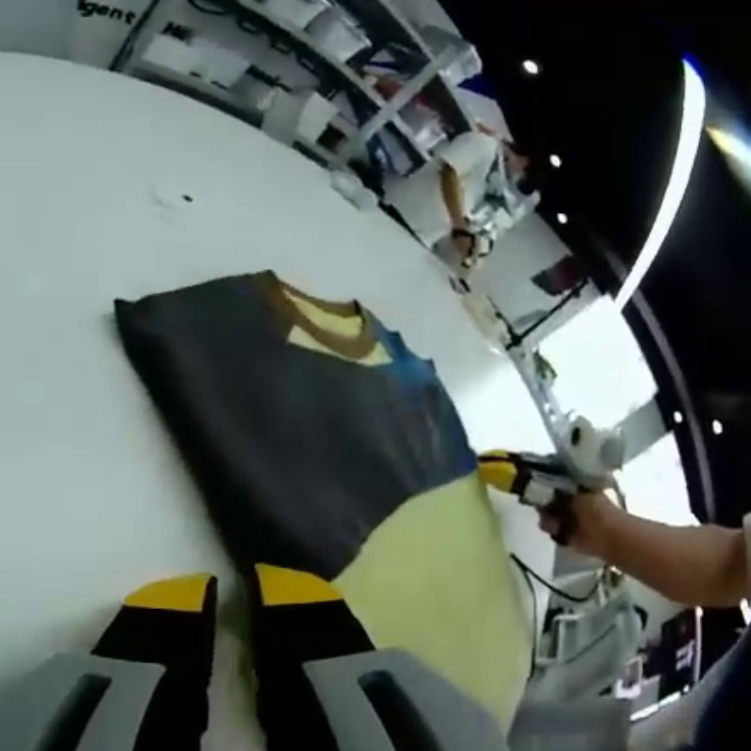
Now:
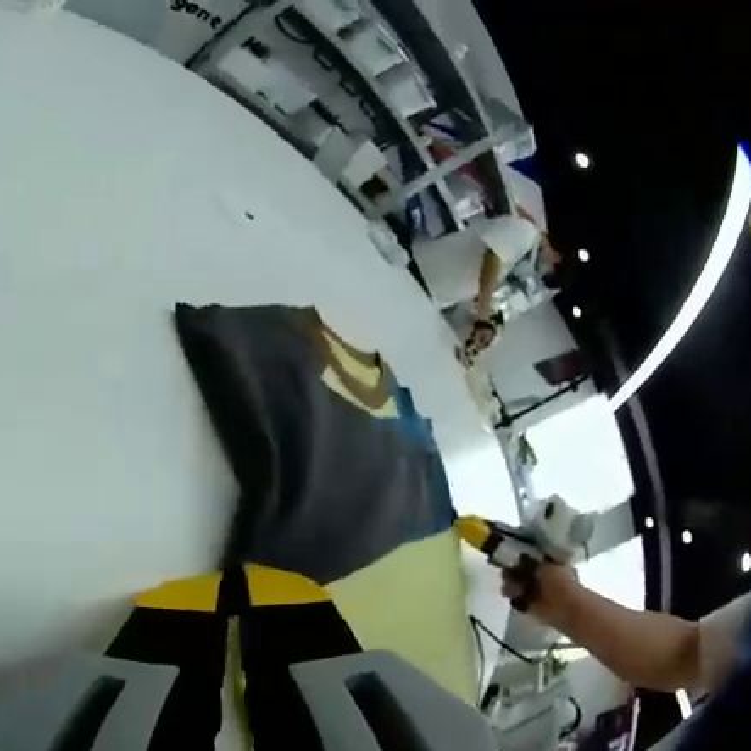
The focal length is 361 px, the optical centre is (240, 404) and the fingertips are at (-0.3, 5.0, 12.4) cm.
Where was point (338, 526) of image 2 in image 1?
[342, 491]
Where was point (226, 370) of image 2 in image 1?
[172, 358]
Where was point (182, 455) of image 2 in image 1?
[141, 455]
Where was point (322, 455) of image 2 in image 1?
[303, 423]
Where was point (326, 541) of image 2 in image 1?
[331, 513]
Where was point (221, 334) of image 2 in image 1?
[160, 322]
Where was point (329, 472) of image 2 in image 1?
[317, 436]
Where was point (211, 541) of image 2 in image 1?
[198, 532]
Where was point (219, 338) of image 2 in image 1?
[158, 326]
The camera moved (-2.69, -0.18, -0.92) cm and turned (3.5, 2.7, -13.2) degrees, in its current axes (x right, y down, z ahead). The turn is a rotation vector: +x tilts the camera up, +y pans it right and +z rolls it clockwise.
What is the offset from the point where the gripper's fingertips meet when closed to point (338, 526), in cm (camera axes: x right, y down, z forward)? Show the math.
Same point in image 1: (342, 491)
Lens distortion: too large to triangulate
Estimated depth ≈ 17.9 cm
Right of the camera ≈ 5.2 cm
Down from the camera ≈ 6.5 cm
From the fingertips = (right, down, depth) − fingertips = (5.2, 6.5, 17.9) − (-0.3, 5.0, 12.4) = (5.5, 1.5, 5.5) cm
Is that point where the fingertips would close? no
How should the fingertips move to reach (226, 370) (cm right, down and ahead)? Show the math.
Same point in image 1: (172, 358)
Lens distortion: small
Without the rotation = (172, 358) rotated by (-3.5, -2.7, 13.2) degrees = (165, 363)
Parallax in x = 165 − 226 = -61 px
Pixels from centre = 165 − 240 = -75 px
Depth = (focal length × move right − pixels from centre × move ahead) ÷ parallax = (361 × (-2.69) − (-75) × (-0.92)) ÷ (-61) = (-971.09 − 69) ÷ (-61) = -1040.09 ÷ (-61) = 17.1 cm
Right of the camera = (x − centre x) × depth ÷ focal length = (226 − 240) × 17.1 ÷ 361 = -0.7 cm
Down from the camera = (y − centre y) × depth ÷ focal length = (370 − 404) × 17.1 ÷ 361 = -1.6 cm
From the fingertips = (right, down, depth) − fingertips = (-0.7, -1.6, 17.1) − (-0.3, 5.0, 12.4) = (-0.4, -6.6, 4.7) cm
Is that point where the fingertips would close? no
